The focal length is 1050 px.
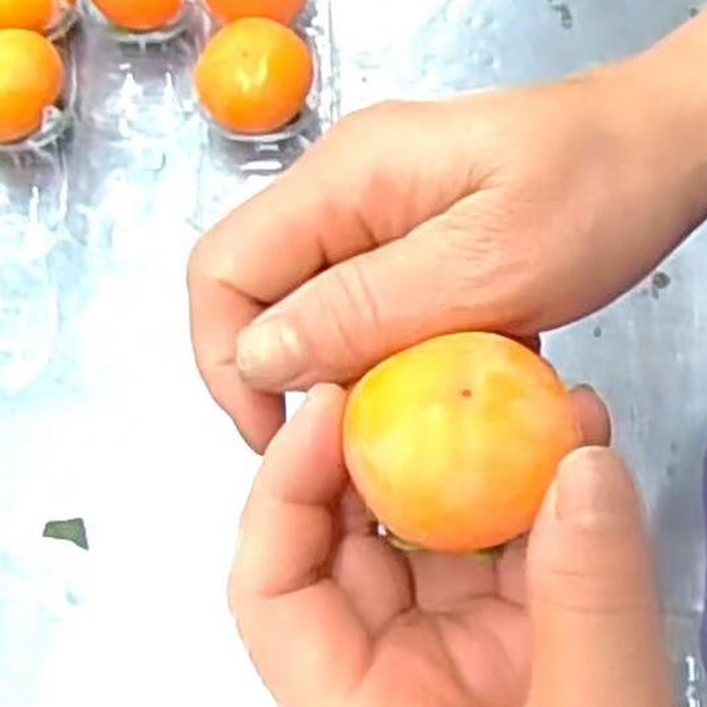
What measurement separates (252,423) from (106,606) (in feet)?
0.630

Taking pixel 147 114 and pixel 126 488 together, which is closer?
pixel 126 488

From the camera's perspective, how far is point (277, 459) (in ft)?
0.695

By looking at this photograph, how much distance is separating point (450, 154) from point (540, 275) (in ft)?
0.104

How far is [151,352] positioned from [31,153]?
0.100 meters

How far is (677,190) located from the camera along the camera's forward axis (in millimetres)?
227

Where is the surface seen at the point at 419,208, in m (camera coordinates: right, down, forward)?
(0.014, -0.031, 0.221)

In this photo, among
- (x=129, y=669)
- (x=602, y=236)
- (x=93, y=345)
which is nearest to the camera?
(x=602, y=236)

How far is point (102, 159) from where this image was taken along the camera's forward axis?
1.489ft

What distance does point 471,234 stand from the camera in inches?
8.49

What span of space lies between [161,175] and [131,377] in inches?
3.64

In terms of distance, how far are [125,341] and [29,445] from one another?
2.18 inches

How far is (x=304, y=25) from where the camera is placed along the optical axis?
457mm

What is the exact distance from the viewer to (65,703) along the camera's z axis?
39.0cm

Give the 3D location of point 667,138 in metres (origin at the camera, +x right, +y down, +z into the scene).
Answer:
(0.068, -0.047, 0.224)

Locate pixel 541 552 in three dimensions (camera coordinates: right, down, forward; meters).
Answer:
(0.035, 0.037, 0.196)

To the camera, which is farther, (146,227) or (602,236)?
(146,227)

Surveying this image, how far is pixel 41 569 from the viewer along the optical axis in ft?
1.328

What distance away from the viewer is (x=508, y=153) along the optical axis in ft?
0.711

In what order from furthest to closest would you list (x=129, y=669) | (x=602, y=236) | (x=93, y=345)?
(x=93, y=345), (x=129, y=669), (x=602, y=236)

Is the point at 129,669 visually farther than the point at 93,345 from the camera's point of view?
No

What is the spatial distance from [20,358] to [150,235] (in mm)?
74

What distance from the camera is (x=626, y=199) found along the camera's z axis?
220mm
